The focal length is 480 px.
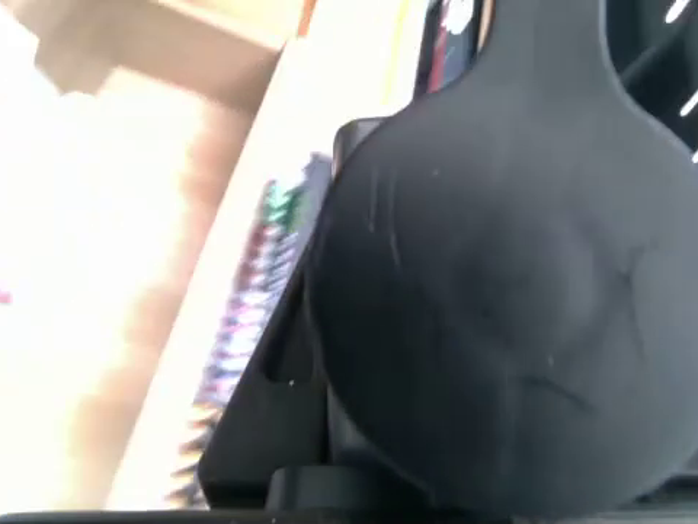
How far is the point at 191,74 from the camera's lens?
0.742 meters

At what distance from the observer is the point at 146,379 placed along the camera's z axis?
0.549 m

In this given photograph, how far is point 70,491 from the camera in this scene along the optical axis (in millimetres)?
487

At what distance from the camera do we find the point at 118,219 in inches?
24.84

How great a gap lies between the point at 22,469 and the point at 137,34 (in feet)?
1.861

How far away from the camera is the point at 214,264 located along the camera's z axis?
0.451 meters

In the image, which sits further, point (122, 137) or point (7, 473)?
point (122, 137)

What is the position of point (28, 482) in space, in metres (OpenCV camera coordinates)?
(-0.315, 0.217, 0.488)

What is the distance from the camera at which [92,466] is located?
1.646ft

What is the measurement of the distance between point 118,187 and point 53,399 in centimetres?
27.6

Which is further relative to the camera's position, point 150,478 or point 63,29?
point 63,29

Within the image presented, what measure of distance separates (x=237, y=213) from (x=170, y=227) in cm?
20.4

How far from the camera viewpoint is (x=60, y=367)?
1.767 ft

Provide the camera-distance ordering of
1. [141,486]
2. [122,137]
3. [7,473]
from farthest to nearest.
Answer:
[122,137]
[7,473]
[141,486]

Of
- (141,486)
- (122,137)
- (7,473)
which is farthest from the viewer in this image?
(122,137)

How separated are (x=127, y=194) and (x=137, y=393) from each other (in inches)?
10.45

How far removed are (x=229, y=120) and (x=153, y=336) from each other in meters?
0.354

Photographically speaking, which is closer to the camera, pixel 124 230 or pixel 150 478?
pixel 150 478

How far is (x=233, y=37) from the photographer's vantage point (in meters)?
0.666

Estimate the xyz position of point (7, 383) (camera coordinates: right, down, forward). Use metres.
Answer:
(-0.358, 0.128, 0.521)

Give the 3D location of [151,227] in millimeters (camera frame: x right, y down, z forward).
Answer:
(-255, -45, 636)

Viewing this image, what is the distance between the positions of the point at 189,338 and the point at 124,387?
182 millimetres

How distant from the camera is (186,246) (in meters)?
0.638
